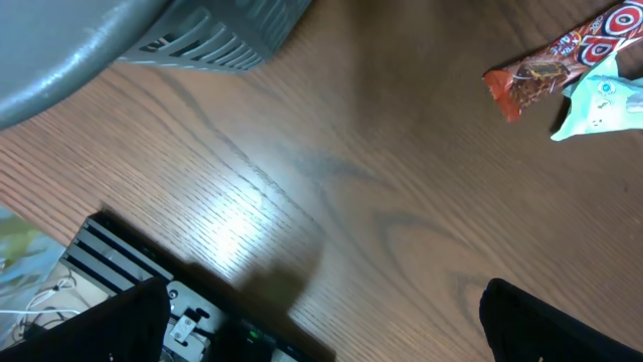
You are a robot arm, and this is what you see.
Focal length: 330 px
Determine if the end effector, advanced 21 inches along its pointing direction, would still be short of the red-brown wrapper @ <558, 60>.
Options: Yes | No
No
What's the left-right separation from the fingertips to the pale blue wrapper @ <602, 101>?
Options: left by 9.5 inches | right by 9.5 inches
right by 9.5 inches
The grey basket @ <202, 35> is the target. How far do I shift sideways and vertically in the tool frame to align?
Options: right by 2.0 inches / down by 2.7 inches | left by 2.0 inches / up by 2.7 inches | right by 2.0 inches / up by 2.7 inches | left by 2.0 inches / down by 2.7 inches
left by 2.0 inches / up by 2.7 inches
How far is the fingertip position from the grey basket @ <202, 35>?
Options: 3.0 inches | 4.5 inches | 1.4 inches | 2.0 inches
4.5 inches
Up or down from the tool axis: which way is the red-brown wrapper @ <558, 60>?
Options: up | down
up
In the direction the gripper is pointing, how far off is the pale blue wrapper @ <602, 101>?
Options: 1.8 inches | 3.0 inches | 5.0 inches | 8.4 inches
8.4 inches
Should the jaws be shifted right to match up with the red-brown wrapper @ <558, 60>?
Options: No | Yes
Yes
